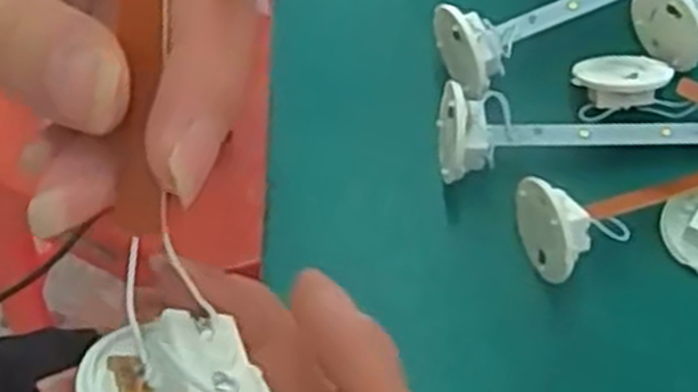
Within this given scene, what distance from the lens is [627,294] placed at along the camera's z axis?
0.367 metres

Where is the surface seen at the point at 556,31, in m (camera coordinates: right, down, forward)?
(0.087, -0.069, 0.406)

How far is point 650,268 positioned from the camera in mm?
371

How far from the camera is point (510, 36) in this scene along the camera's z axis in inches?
15.75

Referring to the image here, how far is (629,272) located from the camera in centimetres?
37.1

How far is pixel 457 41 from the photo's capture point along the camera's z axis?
1.275ft

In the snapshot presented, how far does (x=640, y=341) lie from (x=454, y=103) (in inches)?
4.38

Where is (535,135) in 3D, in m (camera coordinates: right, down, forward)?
(0.074, -0.024, 0.385)

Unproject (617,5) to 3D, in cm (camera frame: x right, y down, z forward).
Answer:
(11.4, -8.0, 41.3)

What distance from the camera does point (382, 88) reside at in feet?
1.414

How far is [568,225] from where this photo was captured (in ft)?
1.131

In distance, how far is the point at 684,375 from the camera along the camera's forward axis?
13.92 inches

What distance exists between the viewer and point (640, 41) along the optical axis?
0.416 m
